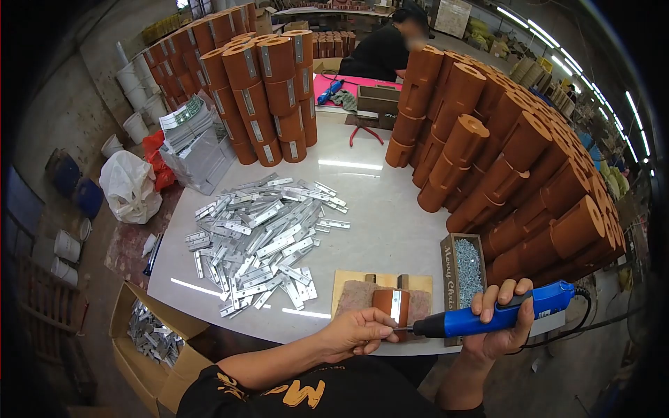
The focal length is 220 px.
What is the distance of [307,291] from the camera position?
48.0cm

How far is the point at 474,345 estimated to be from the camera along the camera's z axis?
210 millimetres

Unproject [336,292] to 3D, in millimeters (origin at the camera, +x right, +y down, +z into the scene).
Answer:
(2, 158, 481)

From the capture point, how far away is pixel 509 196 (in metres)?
0.371

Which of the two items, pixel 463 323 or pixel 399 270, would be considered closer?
pixel 463 323

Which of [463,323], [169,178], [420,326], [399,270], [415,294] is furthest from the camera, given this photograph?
[169,178]

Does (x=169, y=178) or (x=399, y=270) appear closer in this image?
(x=399, y=270)

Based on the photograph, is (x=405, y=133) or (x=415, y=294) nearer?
(x=415, y=294)

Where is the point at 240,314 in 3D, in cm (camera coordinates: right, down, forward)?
(-23.2, 22.0, 45.3)

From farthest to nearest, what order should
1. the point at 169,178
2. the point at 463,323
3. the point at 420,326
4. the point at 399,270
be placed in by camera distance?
the point at 169,178
the point at 399,270
the point at 420,326
the point at 463,323

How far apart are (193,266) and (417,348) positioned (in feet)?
2.017

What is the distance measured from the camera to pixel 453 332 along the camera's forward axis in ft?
0.734

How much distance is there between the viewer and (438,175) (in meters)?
0.488

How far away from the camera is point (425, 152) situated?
53.7 cm

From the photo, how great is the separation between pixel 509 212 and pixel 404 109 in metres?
0.383

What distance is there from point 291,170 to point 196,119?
33.9cm

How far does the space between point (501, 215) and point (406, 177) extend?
12.78 inches

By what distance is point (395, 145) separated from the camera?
60.8 centimetres

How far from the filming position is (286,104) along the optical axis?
46.5 cm

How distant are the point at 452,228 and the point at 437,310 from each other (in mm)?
227

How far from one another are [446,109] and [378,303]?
457 mm

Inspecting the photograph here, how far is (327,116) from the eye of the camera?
82.0 centimetres

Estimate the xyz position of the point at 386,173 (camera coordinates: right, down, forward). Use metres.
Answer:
(0.159, -0.161, 0.661)
